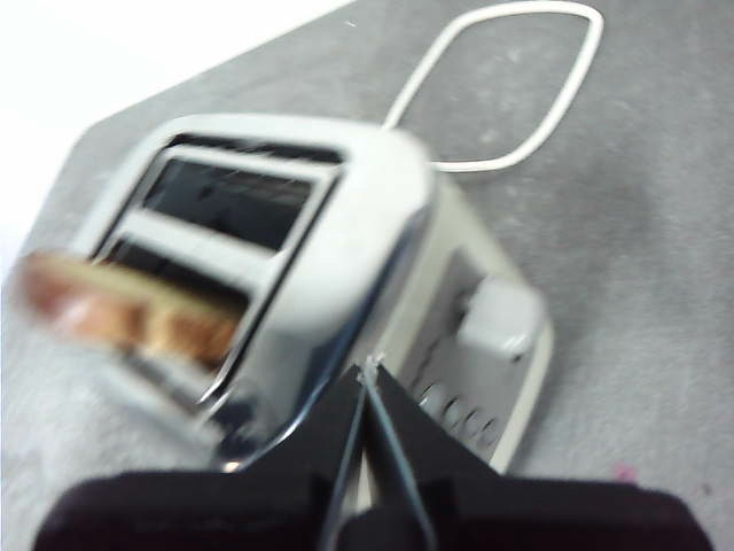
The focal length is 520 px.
How far is pixel (367, 224) from where the picture was taken?
198 mm
How do pixel (48, 222) and pixel (290, 347) compare, which is closer to the camera?
pixel (290, 347)
how far away is pixel (397, 242) from the camera in this shot
190 mm
whats closer to the camera pixel (284, 142) or pixel (475, 173)
pixel (284, 142)
How far is pixel (48, 222) located from pixel (284, 142)?
825 mm
depth of pixel (291, 264)
208 mm
Distance, pixel (291, 264) to pixel (367, 224)?
36 mm
